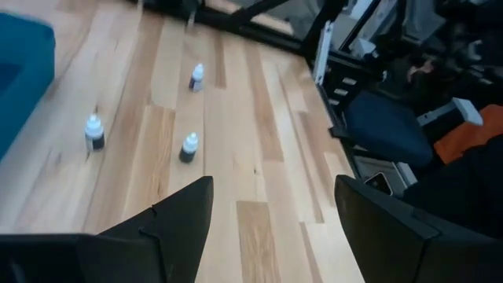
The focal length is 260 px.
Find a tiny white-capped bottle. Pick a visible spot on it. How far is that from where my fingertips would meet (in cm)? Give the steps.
Where the fingertips would meet: pixel (276, 188), depth ≈ 11.0 cm
Tiny white-capped bottle: pixel (198, 74), depth ≈ 42.2 cm
Ahead = object depth - fingertip depth = 42.2 - 11.0 = 31.2 cm
Right of the fingertips ≈ -10.1 cm
Down from the fingertips ≈ -13.5 cm
Distance = √(ahead² + right² + down²) = √(31.2² + (-10.1)² + (-13.5)²) = 35.5 cm
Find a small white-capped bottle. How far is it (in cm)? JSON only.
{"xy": [95, 133], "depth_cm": 28.7}
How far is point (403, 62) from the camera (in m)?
0.795
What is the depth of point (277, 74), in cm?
59.3
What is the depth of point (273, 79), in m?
0.574
